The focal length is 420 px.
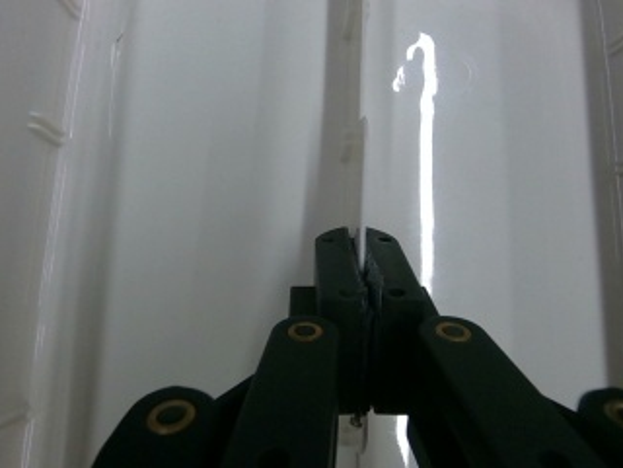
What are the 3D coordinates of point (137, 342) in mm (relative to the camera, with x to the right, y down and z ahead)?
(-79, 49, 191)

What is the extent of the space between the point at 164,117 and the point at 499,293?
0.186 metres

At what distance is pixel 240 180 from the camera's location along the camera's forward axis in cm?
20.6

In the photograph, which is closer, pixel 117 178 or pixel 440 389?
pixel 440 389

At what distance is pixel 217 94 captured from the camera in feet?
0.693

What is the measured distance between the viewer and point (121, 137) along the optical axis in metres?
0.203

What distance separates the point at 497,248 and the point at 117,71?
0.208 meters

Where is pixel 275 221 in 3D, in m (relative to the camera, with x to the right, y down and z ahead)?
(-0.017, -0.006, 0.204)

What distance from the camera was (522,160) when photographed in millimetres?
220

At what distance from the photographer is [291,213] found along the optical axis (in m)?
0.205

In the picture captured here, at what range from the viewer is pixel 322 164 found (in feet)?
0.686

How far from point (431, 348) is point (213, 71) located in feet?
0.613

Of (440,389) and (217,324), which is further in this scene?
(217,324)

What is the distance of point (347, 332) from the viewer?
0.087m

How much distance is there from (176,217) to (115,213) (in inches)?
1.09

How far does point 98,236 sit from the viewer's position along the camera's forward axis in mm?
194

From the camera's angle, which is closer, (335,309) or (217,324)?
(335,309)

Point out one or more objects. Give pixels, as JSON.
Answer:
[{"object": "thin divider", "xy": [349, 125]}]
